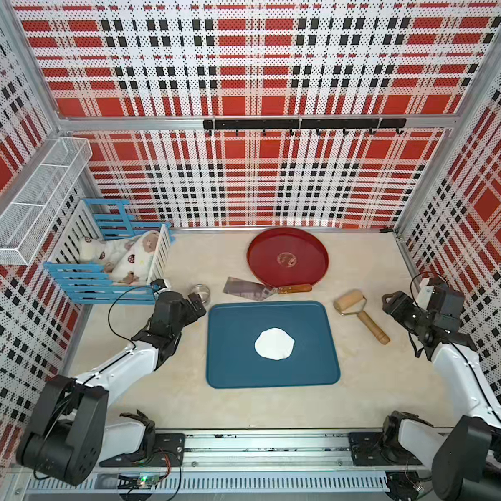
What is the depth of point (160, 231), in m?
1.10
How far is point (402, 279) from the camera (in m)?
1.08
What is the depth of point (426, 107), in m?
0.89
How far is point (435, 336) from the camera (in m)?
0.60
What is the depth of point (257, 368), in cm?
88.9
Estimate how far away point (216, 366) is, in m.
0.88
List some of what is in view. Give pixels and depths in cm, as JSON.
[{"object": "black hook rail", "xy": [370, 124], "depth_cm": 90.5}]
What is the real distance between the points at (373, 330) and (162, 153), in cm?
88.6
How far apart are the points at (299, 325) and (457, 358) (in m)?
0.47
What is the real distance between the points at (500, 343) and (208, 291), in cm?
83.0
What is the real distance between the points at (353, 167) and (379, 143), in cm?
11.0
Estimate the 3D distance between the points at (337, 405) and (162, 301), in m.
0.55
